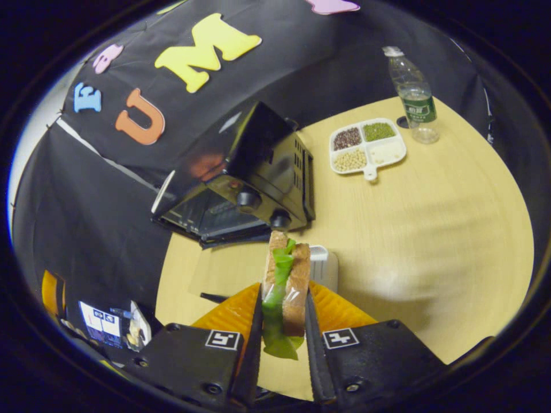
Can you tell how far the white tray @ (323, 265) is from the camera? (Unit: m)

~0.234 metres

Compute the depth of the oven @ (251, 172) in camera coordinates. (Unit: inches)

~9.3 inches

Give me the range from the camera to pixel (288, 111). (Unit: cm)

~55.4 centimetres

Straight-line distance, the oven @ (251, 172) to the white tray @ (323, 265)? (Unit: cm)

~17.0 centimetres

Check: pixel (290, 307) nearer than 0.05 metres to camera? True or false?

false

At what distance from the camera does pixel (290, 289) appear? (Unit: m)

~0.113 metres

